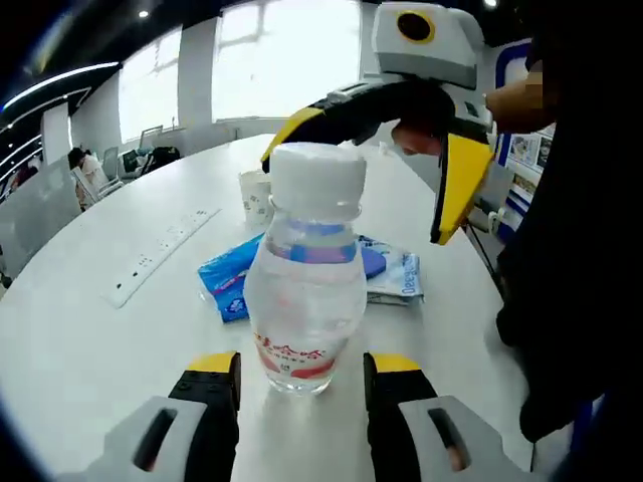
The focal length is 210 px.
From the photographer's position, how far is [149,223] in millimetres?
308

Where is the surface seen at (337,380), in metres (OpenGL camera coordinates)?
(0.016, -0.104, -0.147)

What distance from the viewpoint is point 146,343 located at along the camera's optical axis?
15.9 centimetres

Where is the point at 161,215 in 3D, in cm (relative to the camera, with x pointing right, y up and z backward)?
(-29.3, 6.6, -31.9)

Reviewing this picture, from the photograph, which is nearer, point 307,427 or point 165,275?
point 307,427

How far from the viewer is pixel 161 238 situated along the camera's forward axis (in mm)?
274

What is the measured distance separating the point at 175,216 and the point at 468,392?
46.8 cm

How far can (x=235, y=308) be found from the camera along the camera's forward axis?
7.10 inches

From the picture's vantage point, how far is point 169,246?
0.260 metres

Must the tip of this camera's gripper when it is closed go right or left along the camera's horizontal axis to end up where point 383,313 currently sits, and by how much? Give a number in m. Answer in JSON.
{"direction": "right", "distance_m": 0.065}

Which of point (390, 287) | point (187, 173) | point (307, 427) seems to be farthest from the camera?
point (187, 173)

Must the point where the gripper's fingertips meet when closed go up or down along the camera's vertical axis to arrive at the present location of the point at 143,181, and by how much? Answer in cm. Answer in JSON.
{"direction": "up", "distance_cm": 26.8}

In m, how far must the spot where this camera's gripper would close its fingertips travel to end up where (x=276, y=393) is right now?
0.072

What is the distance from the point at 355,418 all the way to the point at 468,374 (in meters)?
0.111

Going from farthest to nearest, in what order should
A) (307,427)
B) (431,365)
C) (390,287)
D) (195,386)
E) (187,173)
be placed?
(187,173), (390,287), (431,365), (307,427), (195,386)

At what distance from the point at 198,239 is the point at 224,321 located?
0.143 metres

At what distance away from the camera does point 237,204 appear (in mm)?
318

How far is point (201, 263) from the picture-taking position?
0.771 ft

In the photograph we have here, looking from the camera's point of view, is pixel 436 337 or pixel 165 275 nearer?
pixel 436 337

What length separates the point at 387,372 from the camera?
8.0 centimetres

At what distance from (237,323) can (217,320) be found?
22mm

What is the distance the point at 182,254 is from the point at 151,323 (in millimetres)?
105

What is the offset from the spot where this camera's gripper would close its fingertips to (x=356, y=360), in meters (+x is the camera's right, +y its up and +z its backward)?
(0.035, -0.041, -0.034)

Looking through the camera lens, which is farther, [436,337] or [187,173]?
[187,173]

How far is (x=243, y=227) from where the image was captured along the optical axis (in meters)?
0.278

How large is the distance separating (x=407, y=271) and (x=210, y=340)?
213mm

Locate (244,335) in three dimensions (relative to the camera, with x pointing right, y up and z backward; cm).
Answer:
(-6.5, -7.8, -17.5)
